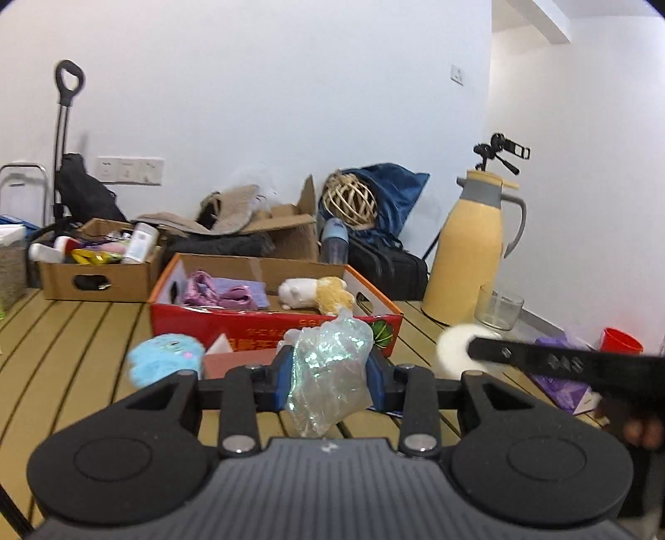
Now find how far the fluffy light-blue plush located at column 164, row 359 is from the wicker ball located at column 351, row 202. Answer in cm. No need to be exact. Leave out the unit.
86
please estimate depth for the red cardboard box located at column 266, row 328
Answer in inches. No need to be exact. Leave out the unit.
14
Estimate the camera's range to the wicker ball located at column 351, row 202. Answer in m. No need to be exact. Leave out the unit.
1.03
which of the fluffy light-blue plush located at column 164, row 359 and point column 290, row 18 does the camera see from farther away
point column 290, row 18
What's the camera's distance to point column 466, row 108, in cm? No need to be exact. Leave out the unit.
123
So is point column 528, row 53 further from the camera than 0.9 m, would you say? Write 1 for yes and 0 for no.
1
